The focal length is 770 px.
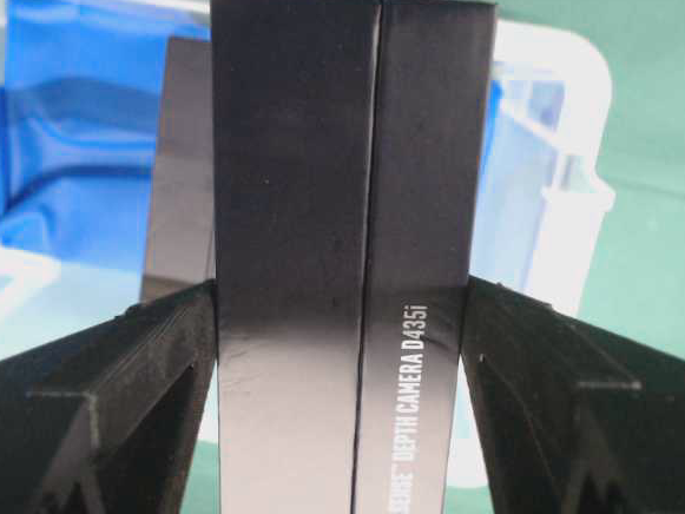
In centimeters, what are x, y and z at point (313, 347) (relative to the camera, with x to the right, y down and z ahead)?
(-0.6, 1.7, 14.4)

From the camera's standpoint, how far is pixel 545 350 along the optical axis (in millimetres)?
106

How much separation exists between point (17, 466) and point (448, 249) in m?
0.084

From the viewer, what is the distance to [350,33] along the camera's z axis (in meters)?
0.123

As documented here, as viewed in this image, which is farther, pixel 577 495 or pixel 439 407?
pixel 439 407

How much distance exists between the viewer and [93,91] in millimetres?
432

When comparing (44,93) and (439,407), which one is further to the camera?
(44,93)

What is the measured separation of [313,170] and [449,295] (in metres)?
0.036

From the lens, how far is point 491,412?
0.433ft

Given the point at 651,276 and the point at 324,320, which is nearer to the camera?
the point at 324,320

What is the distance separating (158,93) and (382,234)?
1.071ft

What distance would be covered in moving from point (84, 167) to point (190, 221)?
12.1cm

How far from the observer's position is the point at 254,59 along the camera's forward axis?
4.80 inches

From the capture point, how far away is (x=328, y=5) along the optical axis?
0.395 feet

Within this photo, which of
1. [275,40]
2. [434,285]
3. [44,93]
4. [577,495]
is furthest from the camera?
[44,93]

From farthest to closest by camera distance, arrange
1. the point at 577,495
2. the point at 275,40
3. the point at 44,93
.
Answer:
the point at 44,93
the point at 275,40
the point at 577,495

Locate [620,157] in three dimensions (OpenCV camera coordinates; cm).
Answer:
(16.4, -5.9, 45.4)

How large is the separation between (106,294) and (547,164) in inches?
11.65

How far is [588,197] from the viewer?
298 millimetres

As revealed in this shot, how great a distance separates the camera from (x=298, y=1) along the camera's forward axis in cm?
11.9

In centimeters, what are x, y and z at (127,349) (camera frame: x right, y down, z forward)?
(-3.0, 1.3, 10.8)

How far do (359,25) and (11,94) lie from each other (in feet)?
1.203

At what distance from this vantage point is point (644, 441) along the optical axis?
8.0 centimetres
